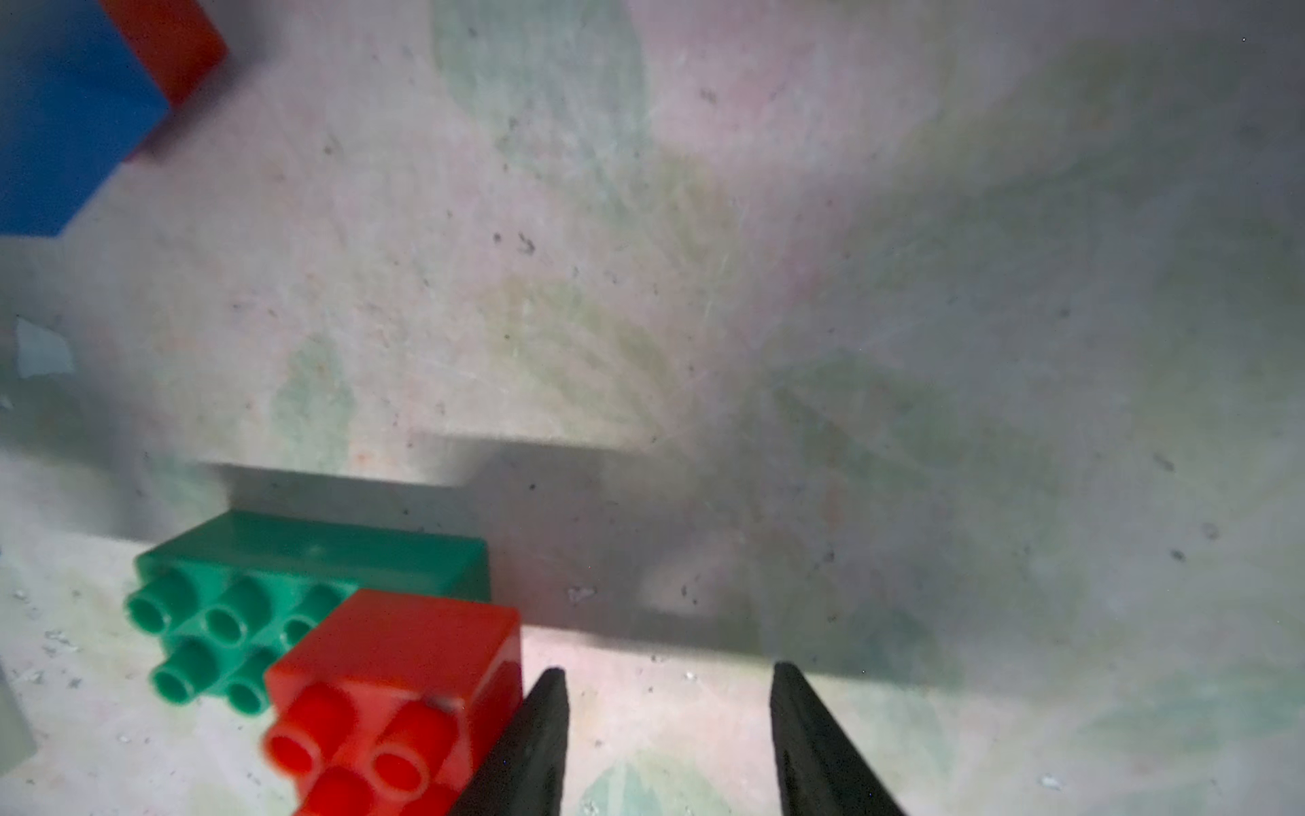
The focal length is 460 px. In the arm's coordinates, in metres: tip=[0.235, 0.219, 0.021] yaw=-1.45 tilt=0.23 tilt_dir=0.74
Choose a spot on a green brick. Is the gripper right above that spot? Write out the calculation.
Green brick: pixel (251, 576)
Spot straight below the gripper: (667, 645)
Offset right in the picture ≈ -0.078 m
Offset up in the picture ≈ 0.024 m
Picture right, in the arm's axes = (cos(yaw), sin(yaw)) = (cos(-1.45), sin(-1.45)) = (0.121, -0.993)
Picture up, in the arm's axes = (-sin(yaw), cos(yaw)) = (0.993, 0.121)
Move = offset right · picture right + offset up · picture up = -0.078 · (0.121, -0.993) + 0.024 · (0.993, 0.121) = (0.014, 0.080) m
Target = tip + move = (0.235, 0.219) + (0.014, 0.080) = (0.249, 0.299) m
Length of the move = √(0.014² + 0.080²) = 0.081 m
Lined up (within 0.02 m)? 0.081 ≥ 0.02, so no
